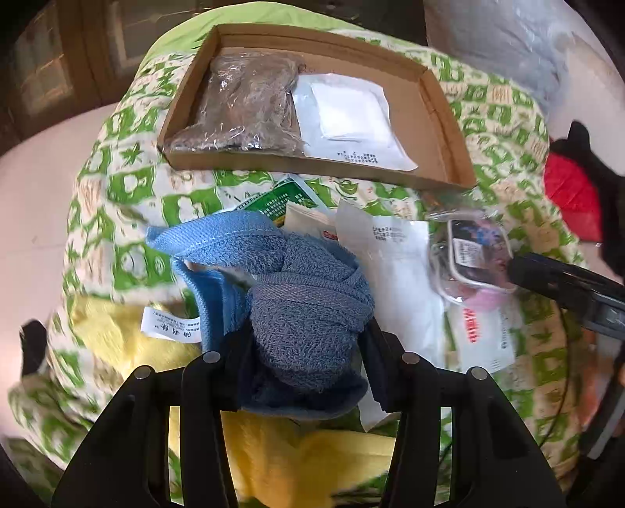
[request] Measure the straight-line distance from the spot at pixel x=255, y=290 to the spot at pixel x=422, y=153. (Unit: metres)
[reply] About 0.248 metres.
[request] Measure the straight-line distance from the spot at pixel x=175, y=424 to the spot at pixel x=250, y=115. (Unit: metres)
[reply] About 0.195 metres.
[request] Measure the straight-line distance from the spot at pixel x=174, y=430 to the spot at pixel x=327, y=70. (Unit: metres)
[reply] About 0.349 metres.
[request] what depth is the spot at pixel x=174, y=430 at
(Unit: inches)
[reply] I'd estimate 3.2 inches.
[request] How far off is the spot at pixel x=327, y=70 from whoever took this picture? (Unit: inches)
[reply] Looks like 8.9 inches.
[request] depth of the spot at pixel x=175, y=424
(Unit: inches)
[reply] 3.2 inches, roughly.
